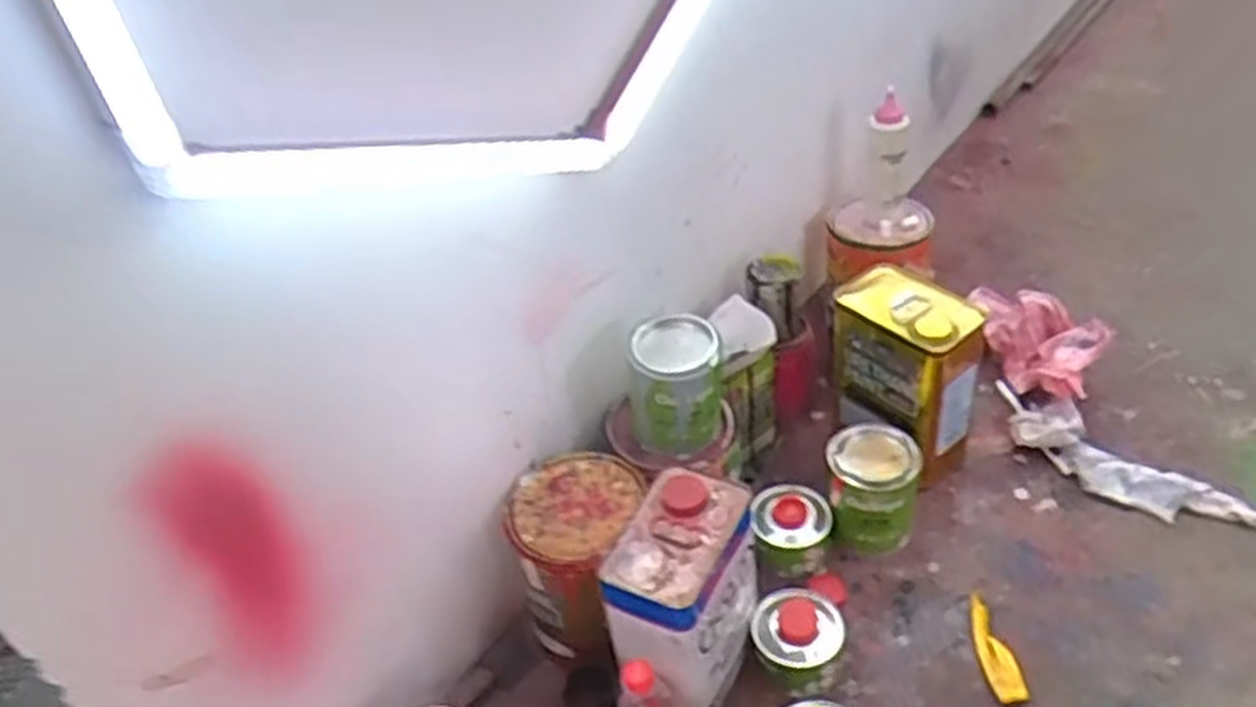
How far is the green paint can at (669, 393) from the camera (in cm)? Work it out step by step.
Edges: (674, 313), (678, 456)
Actual size ≈ 16.4 cm
Apparent size = √((678 - 674)² + (456 - 313)²) = 143 px
Focal length ≈ 980 px
Depth = focal length · actual size / apparent size = 980 · 16.4 / 143 = 112.4 cm
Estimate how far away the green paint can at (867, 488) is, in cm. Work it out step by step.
Edges: (871, 423), (871, 554)
Actual size ≈ 16.2 cm
Apparent size = 554 - 423 = 131 px
Depth = focal length · actual size / apparent size = 980 · 16.2 / 131 = 121.2 cm
